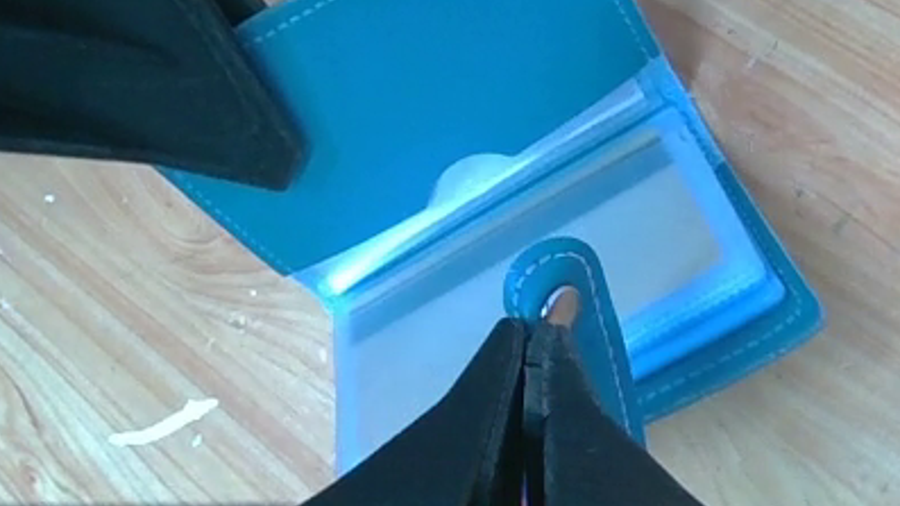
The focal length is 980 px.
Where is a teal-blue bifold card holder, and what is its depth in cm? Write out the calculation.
Location: (520, 173)
Opposite edges: (323, 300), (683, 85)
Size in pixels = √((683 − 323)² + (300 − 85)²) = 419 px
Real size ≈ 9.8 cm
Depth = focal length × real size ÷ size in pixels = 980 × 9.8 ÷ 419 = 22.9 cm
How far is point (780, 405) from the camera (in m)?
0.225
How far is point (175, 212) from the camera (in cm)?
26.6
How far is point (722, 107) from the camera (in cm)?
23.4
